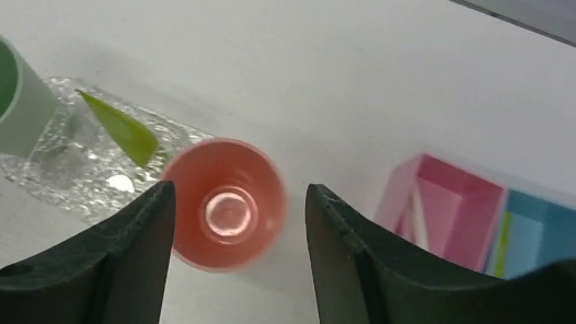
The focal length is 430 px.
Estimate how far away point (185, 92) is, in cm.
43.6
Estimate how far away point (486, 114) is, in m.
0.430
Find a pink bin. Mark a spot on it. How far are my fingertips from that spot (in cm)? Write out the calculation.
Where the fingertips would meet: at (238, 193), depth: about 14.9 cm
Pink bin: at (442, 208), depth: about 40.6 cm
Forward = object depth - fingertip depth = 40.6 - 14.9 = 25.7 cm
Right of the fingertips: about 18.8 cm
Down from the fingertips: about 4.8 cm
Straight-line distance = sqrt(forward^2 + right^2 + down^2) = sqrt(25.7^2 + 18.8^2 + 4.8^2) = 32.2 cm
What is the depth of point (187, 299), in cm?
39.3
